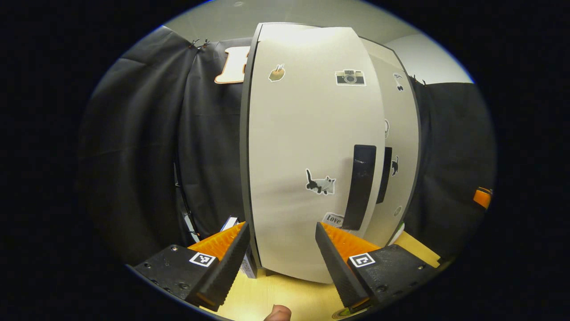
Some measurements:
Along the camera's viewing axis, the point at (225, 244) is 9 centimeters out.
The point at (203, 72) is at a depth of 53 centimeters.
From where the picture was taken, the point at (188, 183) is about 59 centimeters away.
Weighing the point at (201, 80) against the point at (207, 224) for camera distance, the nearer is the point at (201, 80).
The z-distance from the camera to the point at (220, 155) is 64 centimeters.
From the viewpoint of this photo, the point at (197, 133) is 59 centimeters away.
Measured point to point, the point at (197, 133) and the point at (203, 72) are 40 centimeters apart.
